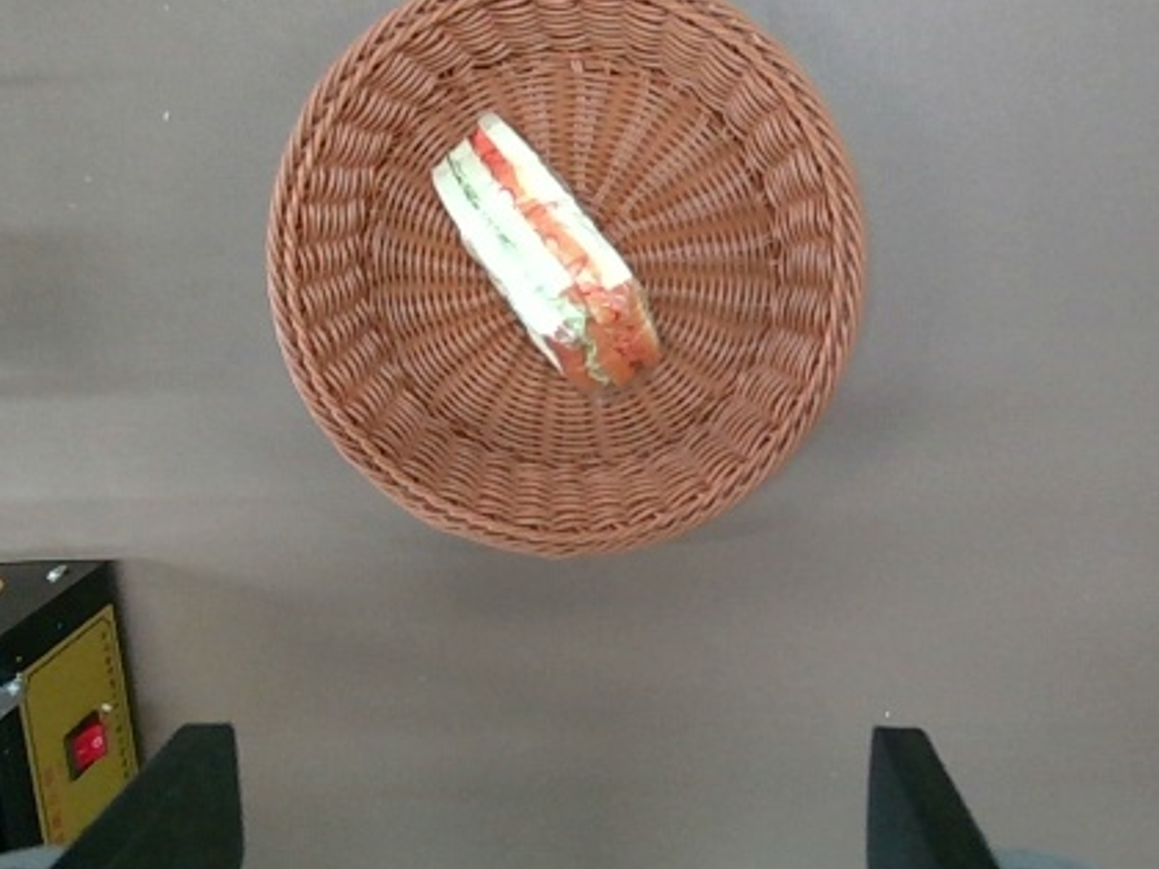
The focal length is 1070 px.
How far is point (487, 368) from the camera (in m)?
0.58
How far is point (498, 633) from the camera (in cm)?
62.3
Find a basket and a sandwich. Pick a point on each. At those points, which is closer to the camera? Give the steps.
Basket: at (373, 415), depth ≈ 55.5 cm
Sandwich: at (545, 249), depth ≈ 46.8 cm
Comparison: 46.8 < 55.5
Answer: sandwich
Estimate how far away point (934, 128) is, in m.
0.56
